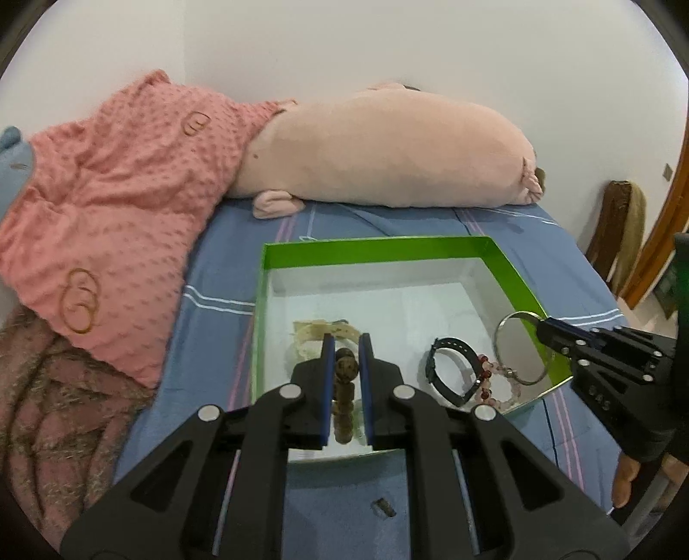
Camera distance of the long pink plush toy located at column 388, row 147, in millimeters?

Roughly 390 millimeters from the viewpoint.

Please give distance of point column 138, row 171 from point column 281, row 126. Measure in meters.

About 0.260 meters, straight-line.

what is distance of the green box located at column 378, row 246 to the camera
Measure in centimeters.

It's 28.3 centimeters away.

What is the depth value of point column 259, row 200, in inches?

Looks like 15.6 inches.

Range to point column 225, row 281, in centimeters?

31.7 centimeters, roughly.

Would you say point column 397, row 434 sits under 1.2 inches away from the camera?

no

